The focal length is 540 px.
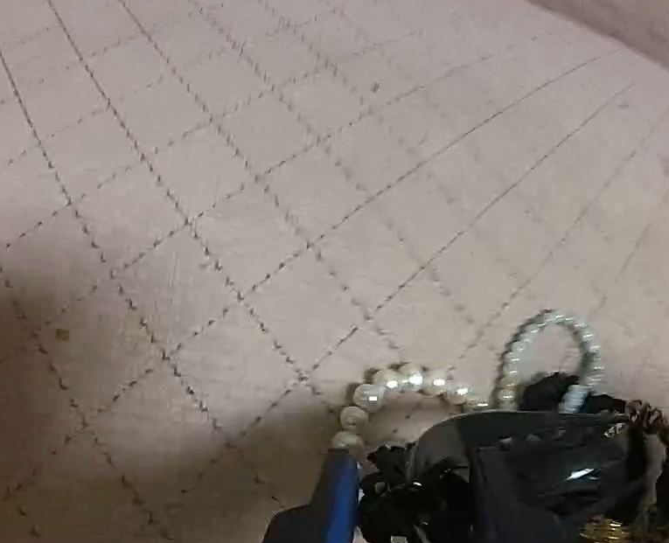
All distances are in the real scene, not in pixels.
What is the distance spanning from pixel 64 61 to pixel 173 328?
0.14 m

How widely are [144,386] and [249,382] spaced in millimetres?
34

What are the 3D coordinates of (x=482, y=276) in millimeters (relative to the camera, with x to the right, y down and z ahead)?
(60, 2, 215)

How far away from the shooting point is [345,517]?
9.5cm

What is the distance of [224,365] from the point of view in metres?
0.17

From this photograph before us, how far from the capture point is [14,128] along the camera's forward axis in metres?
0.19

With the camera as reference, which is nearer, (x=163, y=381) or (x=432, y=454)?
(x=432, y=454)

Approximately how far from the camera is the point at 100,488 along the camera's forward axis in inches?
5.51

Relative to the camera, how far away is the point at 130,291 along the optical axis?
17.2 cm

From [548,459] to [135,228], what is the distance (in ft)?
0.51

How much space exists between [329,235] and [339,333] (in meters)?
0.04

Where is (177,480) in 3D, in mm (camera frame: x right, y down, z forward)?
(-49, 61, 148)

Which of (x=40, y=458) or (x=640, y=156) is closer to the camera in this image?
(x=40, y=458)

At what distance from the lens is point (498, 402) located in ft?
0.62

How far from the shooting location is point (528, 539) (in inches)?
3.02

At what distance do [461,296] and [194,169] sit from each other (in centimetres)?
11.6

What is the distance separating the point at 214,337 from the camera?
173 mm

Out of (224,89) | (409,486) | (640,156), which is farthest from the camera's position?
(640,156)

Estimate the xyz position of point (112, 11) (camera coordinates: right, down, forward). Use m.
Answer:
(-0.118, -0.134, 0.238)

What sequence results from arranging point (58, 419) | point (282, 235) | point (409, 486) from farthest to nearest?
1. point (282, 235)
2. point (58, 419)
3. point (409, 486)

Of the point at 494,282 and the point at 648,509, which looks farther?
the point at 494,282

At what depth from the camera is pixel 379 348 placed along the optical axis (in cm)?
18.7

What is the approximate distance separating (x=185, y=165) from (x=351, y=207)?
0.07 meters
